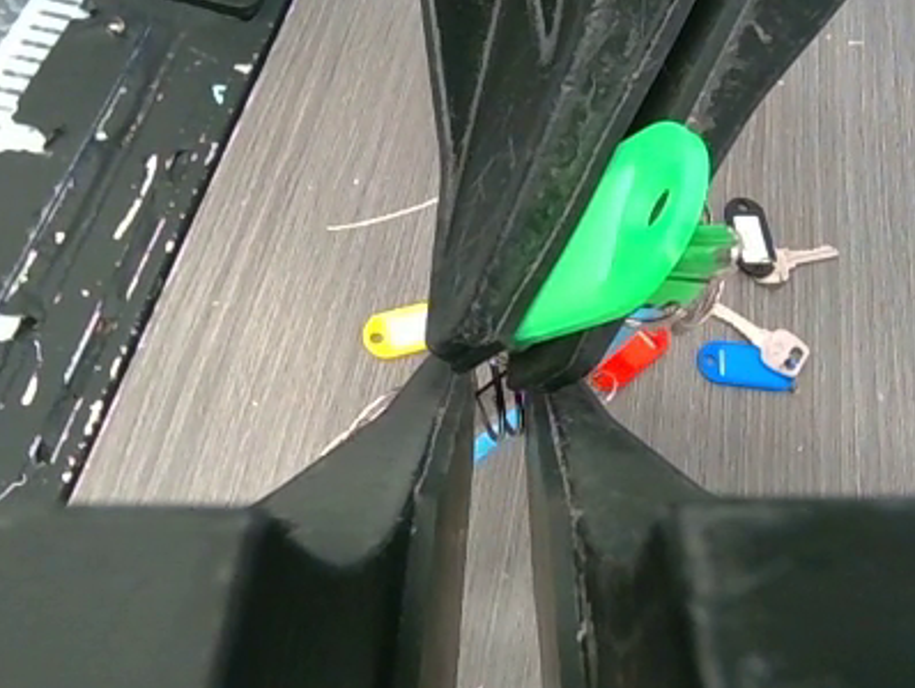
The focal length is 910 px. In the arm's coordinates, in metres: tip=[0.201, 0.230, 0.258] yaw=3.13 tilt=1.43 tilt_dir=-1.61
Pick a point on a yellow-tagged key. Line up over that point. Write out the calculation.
Yellow-tagged key: at (394, 334)
Where the gripper would land: (498, 362)
Gap right in the image ≈ -0.008 m
Gap up in the image ≈ 0.124 m
Image right, in the arm's axes = (cos(yaw), sin(yaw)) = (cos(3.13), sin(3.13)) = (-1.000, 0.012)
Image up, in the arm's axes = (-sin(yaw), cos(yaw)) = (-0.012, -1.000)
Move = gap right × image right + gap up × image up = -0.008 × (-1.000, 0.012) + 0.124 × (-0.012, -1.000) = (0.007, -0.124) m
Target = tip + move = (0.201, 0.230) + (0.007, -0.124) = (0.208, 0.106) m
Distance to move = √(0.007² + (-0.124)²) = 0.124 m
Lined up before moving (within 0.02 m)? 0.124 ≥ 0.02, so no
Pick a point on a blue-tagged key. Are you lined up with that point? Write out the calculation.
Blue-tagged key: at (732, 364)
Where the gripper would land: (498, 362)
Gap right in the image ≈ 0.153 m
Gap up in the image ≈ 0.119 m
Image right, in the arm's axes = (cos(yaw), sin(yaw)) = (cos(3.13), sin(3.13)) = (-1.000, 0.012)
Image up, in the arm's axes = (-sin(yaw), cos(yaw)) = (-0.012, -1.000)
Move = gap right × image right + gap up × image up = 0.153 × (-1.000, 0.012) + 0.119 × (-0.012, -1.000) = (-0.154, -0.117) m
Target = tip + move = (0.201, 0.230) + (-0.154, -0.117) = (0.047, 0.113) m
Distance to move = √((-0.154)² + (-0.117)²) = 0.193 m
Lined up (within 0.02 m)? 0.193 ≥ 0.02, so no
